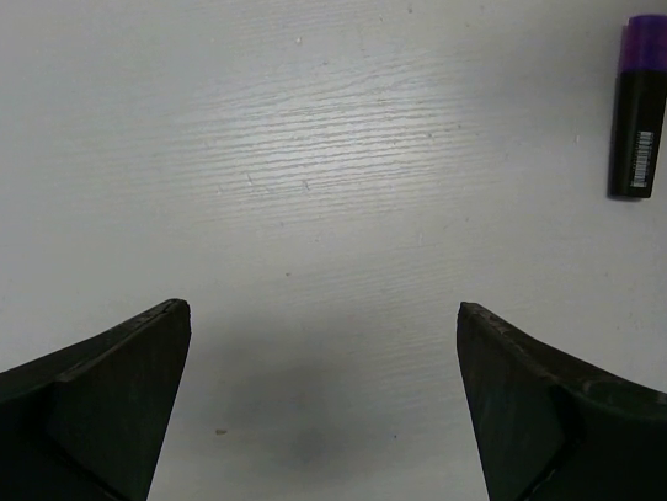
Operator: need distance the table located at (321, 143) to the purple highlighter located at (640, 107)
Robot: 18.7 cm
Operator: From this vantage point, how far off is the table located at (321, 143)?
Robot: 28.2 cm
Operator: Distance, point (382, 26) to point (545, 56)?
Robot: 10.0 cm
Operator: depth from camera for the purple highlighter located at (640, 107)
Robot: 27.8 cm
